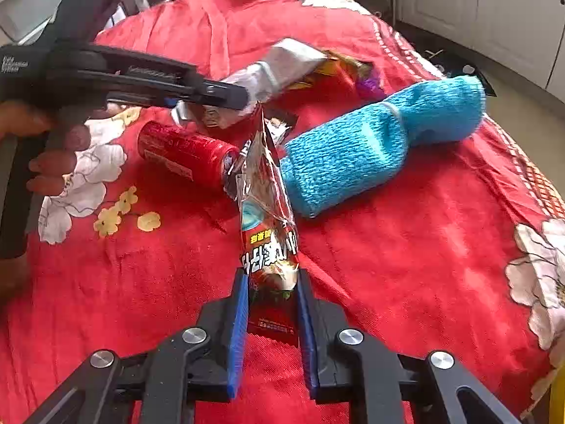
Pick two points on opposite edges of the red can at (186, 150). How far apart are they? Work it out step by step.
True size ≈ 3.3 cm
Edge pixels: (178, 174), (193, 131)
Size in pixels = √((193 − 178)² + (174 − 131)²) = 46 px
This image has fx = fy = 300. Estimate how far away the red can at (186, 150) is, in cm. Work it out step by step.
Depth = focal length × true size / size in pixels = 300 × 3.3 / 46 = 21.5 cm
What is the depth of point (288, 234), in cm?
12.1
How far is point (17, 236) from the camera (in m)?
0.142
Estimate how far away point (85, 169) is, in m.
0.255
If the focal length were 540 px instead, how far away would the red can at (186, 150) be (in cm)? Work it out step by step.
Depth = focal length × true size / size in pixels = 540 × 3.3 / 46 = 38.7 cm
